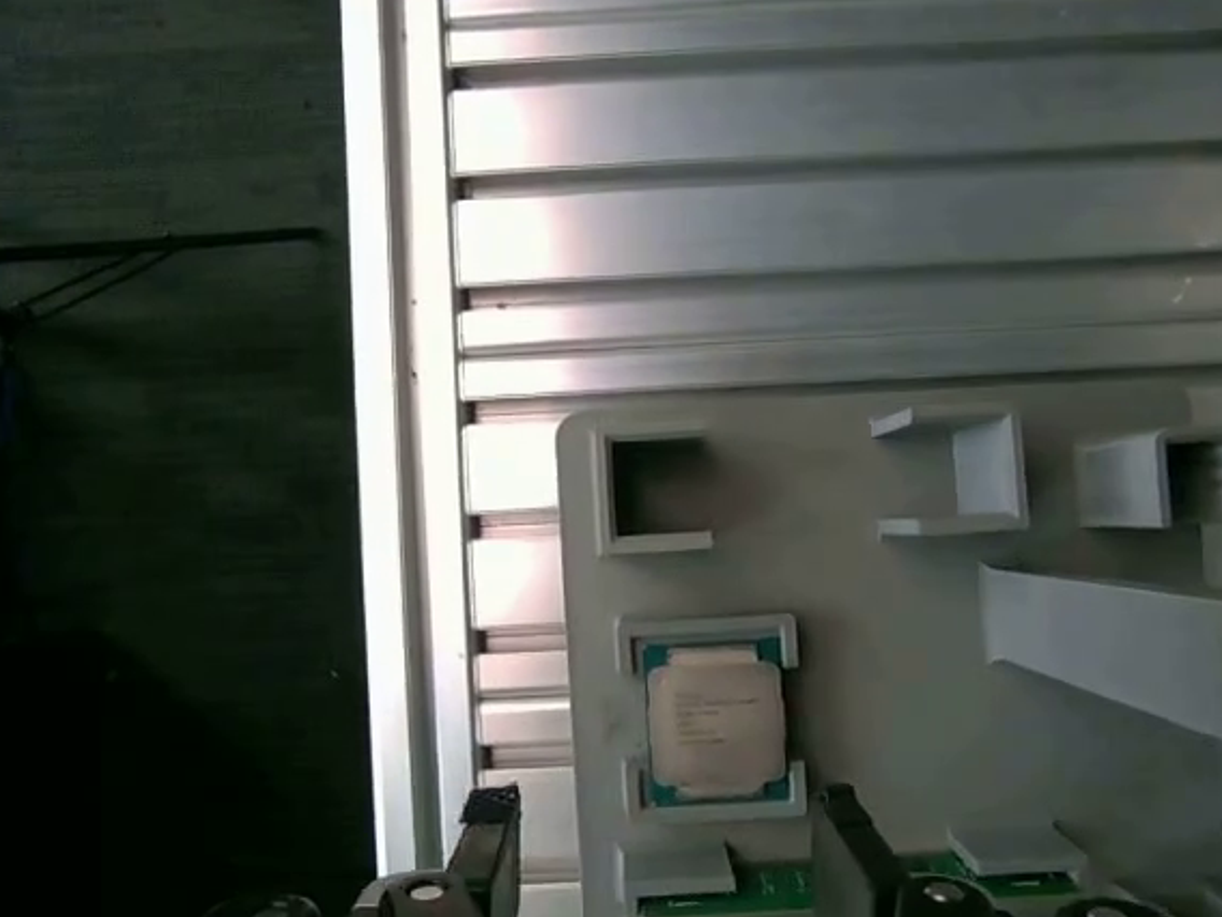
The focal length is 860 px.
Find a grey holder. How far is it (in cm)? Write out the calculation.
Position in the image: (1156, 476)
Edge pixels: (1161, 428), (1169, 525)
Apparent size = sqrt((1169 - 1161)^2 + (525 - 428)^2) = 97 px
Physical size ≈ 2.9 cm
Depth = focal length * physical size / apparent size = 860 * 2.9 / 97 = 25.7 cm
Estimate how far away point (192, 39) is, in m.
1.185
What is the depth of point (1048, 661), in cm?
25.0
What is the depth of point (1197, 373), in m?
0.296
